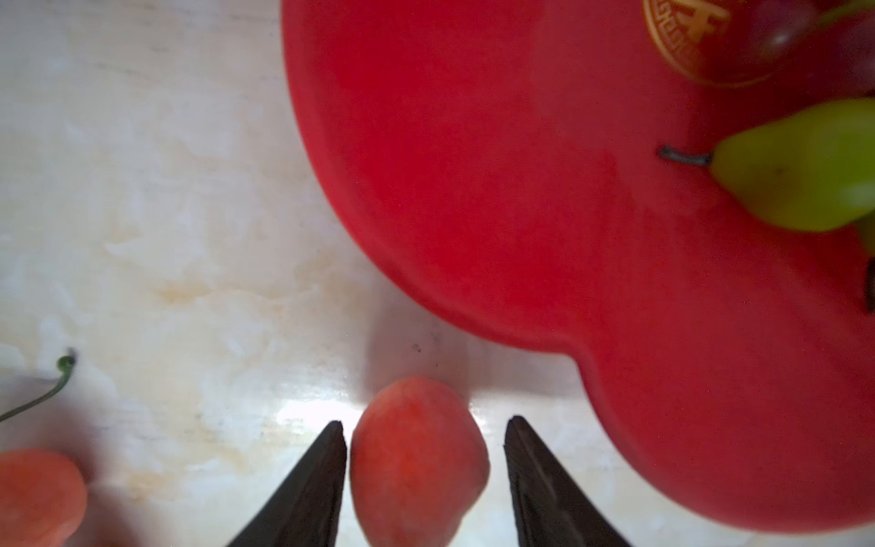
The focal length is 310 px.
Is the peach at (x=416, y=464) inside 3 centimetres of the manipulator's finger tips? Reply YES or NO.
YES
